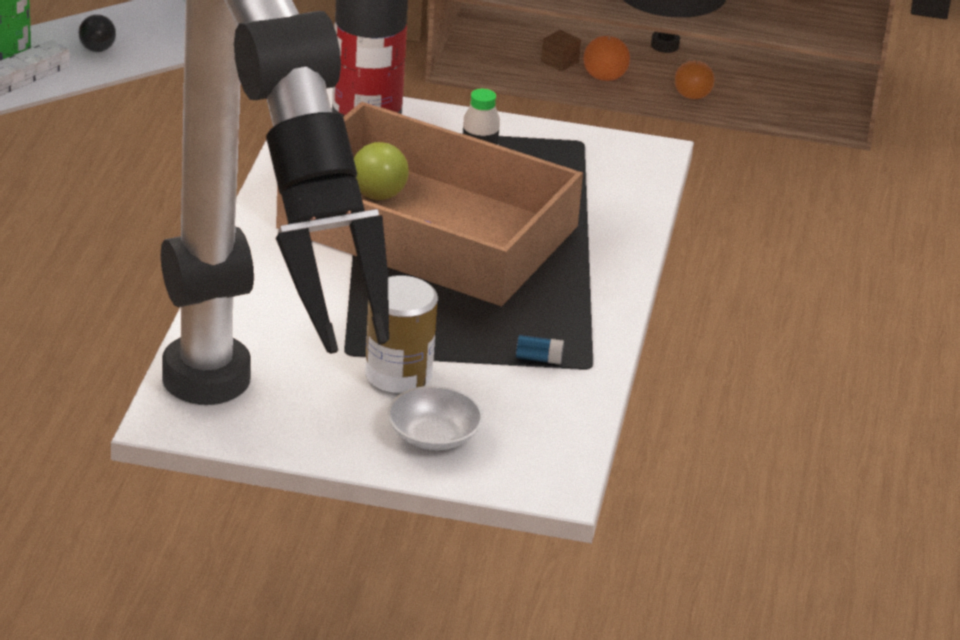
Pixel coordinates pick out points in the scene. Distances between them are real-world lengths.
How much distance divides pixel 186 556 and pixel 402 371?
814mm

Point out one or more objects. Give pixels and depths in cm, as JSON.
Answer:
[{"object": "can", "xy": [406, 338], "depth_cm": 296.4}, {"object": "battery", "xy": [539, 349], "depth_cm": 306.0}]

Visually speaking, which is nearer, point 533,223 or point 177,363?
point 177,363

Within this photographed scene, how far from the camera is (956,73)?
4914 mm

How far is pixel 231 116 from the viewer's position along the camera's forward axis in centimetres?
279.1

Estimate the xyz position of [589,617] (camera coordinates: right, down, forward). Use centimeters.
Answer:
(14.4, 39.2, 364.5)

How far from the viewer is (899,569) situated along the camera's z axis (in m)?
3.767

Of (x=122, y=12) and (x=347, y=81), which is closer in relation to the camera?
(x=347, y=81)

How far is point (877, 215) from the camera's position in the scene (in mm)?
4508

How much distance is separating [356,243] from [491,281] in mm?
613

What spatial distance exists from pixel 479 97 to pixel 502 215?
0.147 meters

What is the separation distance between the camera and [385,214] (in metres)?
3.174

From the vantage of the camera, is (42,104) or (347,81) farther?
(42,104)

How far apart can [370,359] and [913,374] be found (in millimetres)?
1379

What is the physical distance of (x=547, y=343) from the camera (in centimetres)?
306.2

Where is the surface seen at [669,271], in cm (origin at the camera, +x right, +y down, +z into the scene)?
(29.7, -7.6, 433.4)

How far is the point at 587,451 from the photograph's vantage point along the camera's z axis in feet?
9.683

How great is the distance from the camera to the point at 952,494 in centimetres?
391.1
